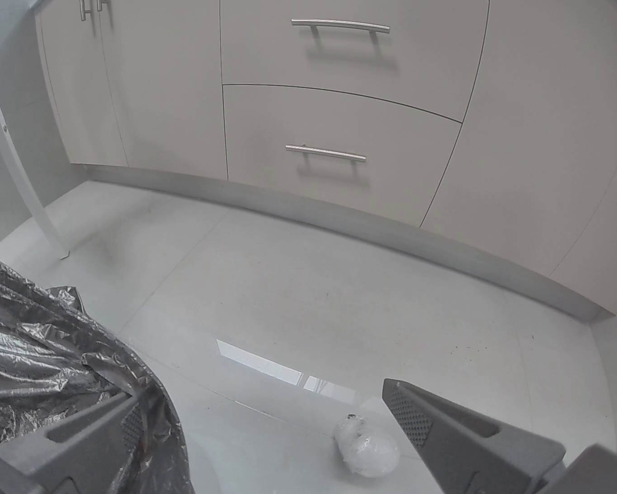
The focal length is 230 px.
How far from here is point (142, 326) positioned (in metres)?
0.33

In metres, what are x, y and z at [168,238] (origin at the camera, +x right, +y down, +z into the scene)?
(-0.350, -0.028, 0.524)

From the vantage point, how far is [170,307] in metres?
0.38

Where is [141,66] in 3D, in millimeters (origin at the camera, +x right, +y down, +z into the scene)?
(-367, -443, 388)

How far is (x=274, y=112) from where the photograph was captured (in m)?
0.42

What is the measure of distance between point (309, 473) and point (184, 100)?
0.72 meters

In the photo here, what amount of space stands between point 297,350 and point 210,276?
0.771ft

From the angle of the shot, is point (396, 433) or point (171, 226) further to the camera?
point (171, 226)

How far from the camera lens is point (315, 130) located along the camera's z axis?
43.0cm

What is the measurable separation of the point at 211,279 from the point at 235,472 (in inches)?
13.59

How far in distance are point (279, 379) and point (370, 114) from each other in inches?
18.21

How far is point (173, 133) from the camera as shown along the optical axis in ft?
1.61

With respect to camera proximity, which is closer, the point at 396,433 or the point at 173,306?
the point at 396,433

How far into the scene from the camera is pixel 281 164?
48.8 cm

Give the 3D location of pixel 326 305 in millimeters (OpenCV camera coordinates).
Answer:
(35, 111, 439)

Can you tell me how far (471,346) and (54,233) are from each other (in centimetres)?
98.9

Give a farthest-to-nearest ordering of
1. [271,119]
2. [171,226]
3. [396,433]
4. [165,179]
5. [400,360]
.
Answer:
[165,179], [171,226], [271,119], [400,360], [396,433]

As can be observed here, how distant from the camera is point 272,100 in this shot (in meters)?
0.41

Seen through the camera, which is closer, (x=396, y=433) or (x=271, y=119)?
(x=396, y=433)

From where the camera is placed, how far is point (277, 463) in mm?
225

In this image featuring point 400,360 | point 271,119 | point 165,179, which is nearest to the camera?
point 400,360

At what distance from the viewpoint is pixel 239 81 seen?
0.40 m

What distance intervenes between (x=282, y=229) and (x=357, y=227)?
192 mm
